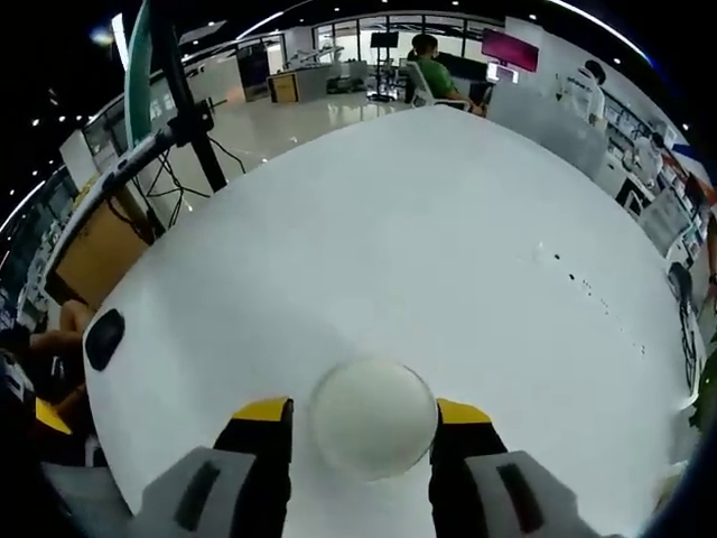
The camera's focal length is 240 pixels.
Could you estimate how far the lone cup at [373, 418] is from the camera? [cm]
~8.3 cm

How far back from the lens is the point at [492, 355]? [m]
~0.174 m

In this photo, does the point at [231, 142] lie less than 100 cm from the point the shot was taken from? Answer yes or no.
No

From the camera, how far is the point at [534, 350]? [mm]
~172 mm

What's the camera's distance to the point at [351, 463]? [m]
~0.072 m

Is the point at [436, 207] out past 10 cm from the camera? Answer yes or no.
Yes

